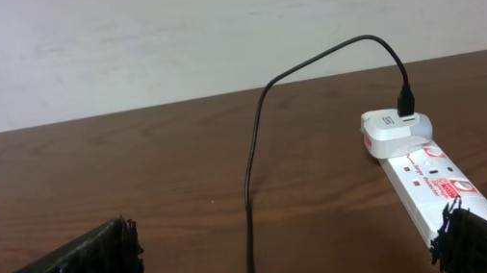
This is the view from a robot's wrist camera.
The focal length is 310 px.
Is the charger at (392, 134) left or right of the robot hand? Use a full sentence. Relative to the gripper, the charger at (392, 134) is on the right.
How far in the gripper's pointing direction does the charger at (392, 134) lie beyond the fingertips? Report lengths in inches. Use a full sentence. Depth-wise, along the approach, the charger at (392, 134) lies in front of the fingers by 8.9 inches.
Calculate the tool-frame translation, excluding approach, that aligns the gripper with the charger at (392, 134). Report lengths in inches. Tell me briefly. Go 4.5 inches right and 2.8 inches down.
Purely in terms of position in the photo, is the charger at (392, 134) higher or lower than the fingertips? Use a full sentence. In the photo, the charger at (392, 134) appears higher than the fingertips.
